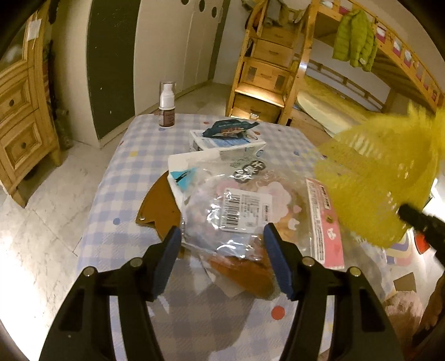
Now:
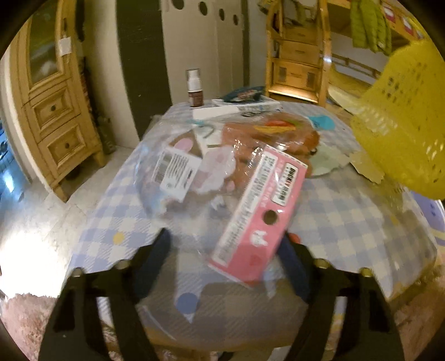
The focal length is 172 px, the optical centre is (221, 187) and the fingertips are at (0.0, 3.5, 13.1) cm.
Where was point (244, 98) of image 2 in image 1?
[227, 134]
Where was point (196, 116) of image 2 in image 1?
[174, 165]
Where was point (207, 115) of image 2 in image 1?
[186, 162]
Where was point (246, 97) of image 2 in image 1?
[229, 134]
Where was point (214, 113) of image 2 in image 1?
[194, 158]
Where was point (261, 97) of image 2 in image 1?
[246, 134]
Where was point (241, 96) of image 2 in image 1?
[225, 133]
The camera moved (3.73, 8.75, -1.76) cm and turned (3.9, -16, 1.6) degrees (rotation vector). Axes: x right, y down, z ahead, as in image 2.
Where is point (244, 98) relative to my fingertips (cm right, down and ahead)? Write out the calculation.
Match in image 1: (227, 134)
Lens distortion: too large to triangulate
Estimated depth ≈ 26.1 cm
Right of the camera ≈ 3.8 cm
Down from the camera ≈ -15.2 cm
Offset = (right, down, depth) - fingertips = (3.8, -15.2, 26.1) - (0.0, 3.5, 13.1) = (3.8, -18.7, 13.0) cm
If I closed now, would that point be between the fingertips? no
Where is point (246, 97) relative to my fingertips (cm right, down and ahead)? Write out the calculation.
Match in image 1: (229, 134)
Lens distortion: too large to triangulate
Estimated depth ≈ 26.1 cm
Right of the camera ≈ 4.1 cm
Down from the camera ≈ -15.3 cm
Offset = (right, down, depth) - fingertips = (4.1, -15.3, 26.1) - (0.0, 3.5, 13.1) = (4.1, -18.8, 13.0) cm
If I closed now, would that point be between the fingertips? no
